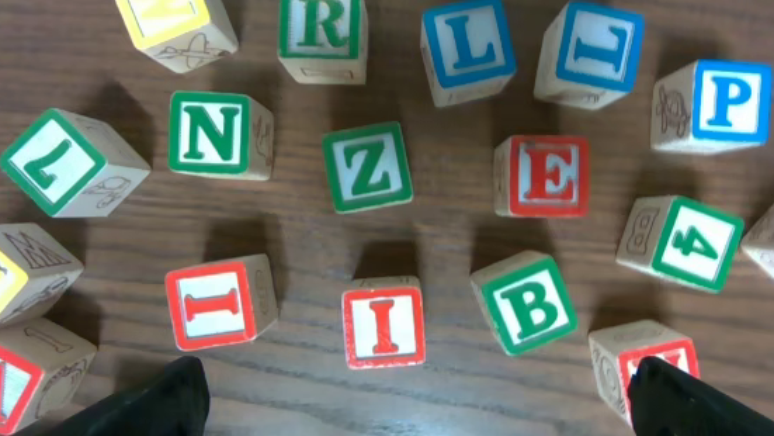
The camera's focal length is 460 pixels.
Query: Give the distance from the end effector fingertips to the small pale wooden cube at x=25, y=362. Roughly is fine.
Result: 6 inches.
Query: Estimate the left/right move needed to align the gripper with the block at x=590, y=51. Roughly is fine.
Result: 3 inches to the right.
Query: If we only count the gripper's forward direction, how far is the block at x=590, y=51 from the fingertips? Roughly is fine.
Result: 4 inches.
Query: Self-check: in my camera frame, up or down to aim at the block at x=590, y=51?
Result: Up.
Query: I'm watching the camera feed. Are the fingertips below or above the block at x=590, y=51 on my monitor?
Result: Below.
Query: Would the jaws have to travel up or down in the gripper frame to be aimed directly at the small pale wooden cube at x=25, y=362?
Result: Down.
